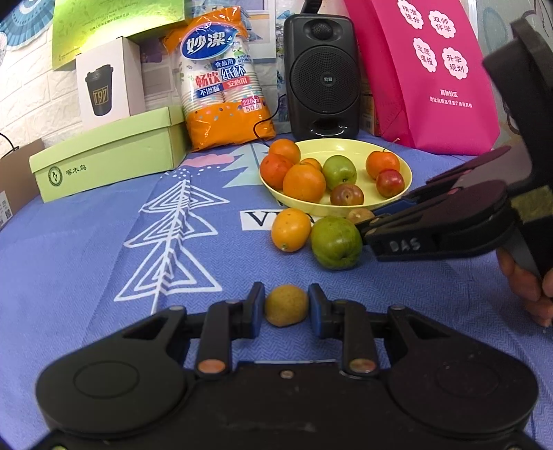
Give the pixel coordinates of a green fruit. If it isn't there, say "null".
x=336, y=242
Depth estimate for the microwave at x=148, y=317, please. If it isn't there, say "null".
null
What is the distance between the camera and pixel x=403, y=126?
37.4 cm.
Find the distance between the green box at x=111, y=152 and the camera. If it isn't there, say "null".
32.5 cm.
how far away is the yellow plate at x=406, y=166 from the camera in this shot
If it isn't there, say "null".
29.9 cm.
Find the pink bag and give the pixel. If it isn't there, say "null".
x=425, y=69
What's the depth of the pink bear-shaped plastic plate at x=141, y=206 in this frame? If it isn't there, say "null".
null
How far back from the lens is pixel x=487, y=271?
17.1 cm.
